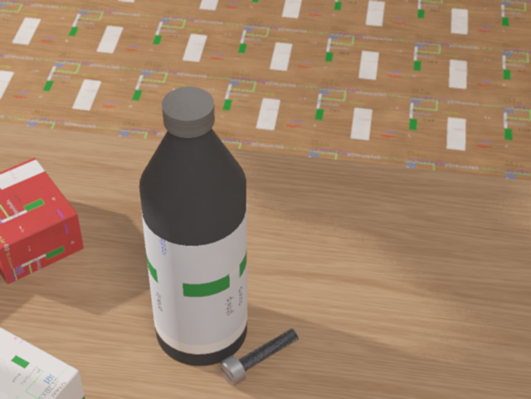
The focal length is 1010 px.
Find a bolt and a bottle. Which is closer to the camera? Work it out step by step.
Bolt: at (240, 366), depth ≈ 69.0 cm
Bottle: at (195, 234), depth ≈ 61.2 cm
Depths: 61.2 < 69.0
Closer to the camera: bottle
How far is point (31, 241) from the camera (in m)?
0.746
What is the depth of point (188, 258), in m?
0.627
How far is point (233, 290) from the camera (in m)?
0.667
